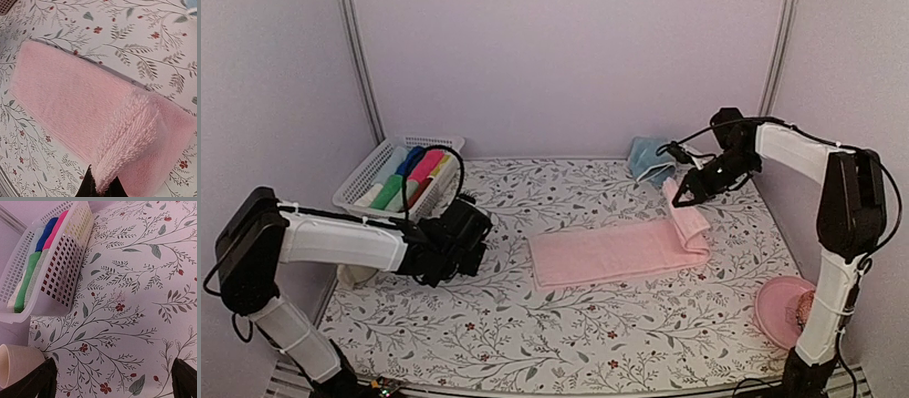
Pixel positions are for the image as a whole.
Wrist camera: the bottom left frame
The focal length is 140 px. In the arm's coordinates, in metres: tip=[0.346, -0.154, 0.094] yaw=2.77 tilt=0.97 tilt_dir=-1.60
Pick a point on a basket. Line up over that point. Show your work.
Basket: pixel (66, 274)
Spot straight below the gripper: (145, 363)
Error right in the image ≈ -0.114 m
Error up in the image ≈ 0.144 m
Image right, in the arm's axes = (cos(yaw), sin(yaw)) = (cos(2.77), sin(2.77)) = (-0.932, 0.363)
Image up, in the arm's axes = (-sin(yaw), cos(yaw)) = (-0.363, -0.932)
Move = error right · image right + error up · image up = -0.114 · (-0.932, 0.363) + 0.144 · (-0.363, -0.932) = (0.054, -0.176) m
Target = tip + move = (0.346, -0.154) + (0.054, -0.176) = (0.400, -0.330) m
Distance to move = √(0.054² + (-0.176)²) = 0.184 m
Lined up before the move (within 0.02 m)? 0.184 ≥ 0.02, so no
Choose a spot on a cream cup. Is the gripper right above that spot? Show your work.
Cream cup: pixel (12, 363)
Spot straight below the gripper: (145, 363)
Error right in the image ≈ -0.202 m
Error up in the image ≈ -0.018 m
Image right, in the arm's axes = (cos(yaw), sin(yaw)) = (cos(2.77), sin(2.77)) = (-0.932, 0.363)
Image up, in the arm's axes = (-sin(yaw), cos(yaw)) = (-0.363, -0.932)
Move = error right · image right + error up · image up = -0.202 · (-0.932, 0.363) + (-0.018) · (-0.363, -0.932) = (0.195, -0.057) m
Target = tip + move = (0.346, -0.154) + (0.195, -0.057) = (0.541, -0.211) m
Distance to move = √(0.195² + (-0.057)²) = 0.203 m
Lined up (within 0.02 m)? 0.203 ≥ 0.02, so no
